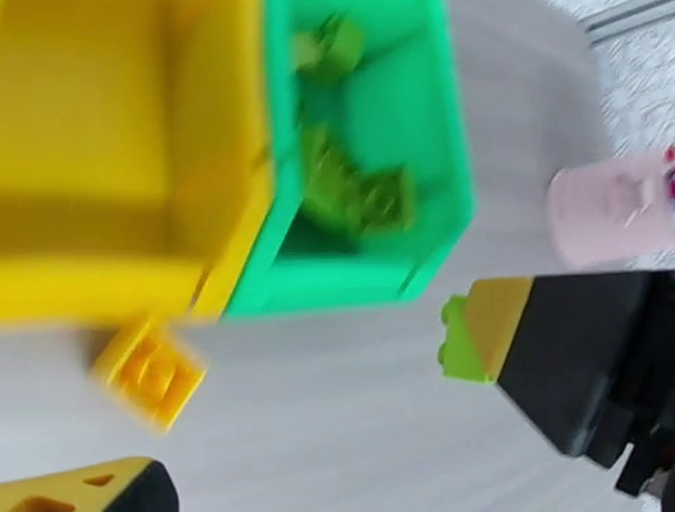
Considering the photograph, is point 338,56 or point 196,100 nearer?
point 196,100

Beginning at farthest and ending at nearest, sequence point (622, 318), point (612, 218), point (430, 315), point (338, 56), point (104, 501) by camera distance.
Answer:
point (612, 218)
point (430, 315)
point (338, 56)
point (622, 318)
point (104, 501)

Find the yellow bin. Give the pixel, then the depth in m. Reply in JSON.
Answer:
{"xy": [69, 140], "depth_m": 0.233}

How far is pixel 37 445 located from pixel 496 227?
1.194 ft

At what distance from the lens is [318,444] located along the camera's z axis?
12.16 inches

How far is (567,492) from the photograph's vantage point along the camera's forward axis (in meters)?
0.466

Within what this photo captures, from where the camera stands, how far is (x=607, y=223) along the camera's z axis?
43.2cm

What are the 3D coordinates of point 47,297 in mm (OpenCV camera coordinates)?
(-107, 16, 189)

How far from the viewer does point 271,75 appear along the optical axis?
0.707 feet

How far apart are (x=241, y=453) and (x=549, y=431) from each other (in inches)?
6.80

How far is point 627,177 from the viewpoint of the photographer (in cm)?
42.0

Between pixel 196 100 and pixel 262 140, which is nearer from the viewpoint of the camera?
pixel 262 140

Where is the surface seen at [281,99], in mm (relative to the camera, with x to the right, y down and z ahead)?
(-22, -60, 216)

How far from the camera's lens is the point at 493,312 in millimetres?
172

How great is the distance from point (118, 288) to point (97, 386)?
61 mm

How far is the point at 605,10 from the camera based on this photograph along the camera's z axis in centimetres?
59.6

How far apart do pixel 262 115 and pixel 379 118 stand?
121 mm

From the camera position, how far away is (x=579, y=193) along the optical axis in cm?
45.9
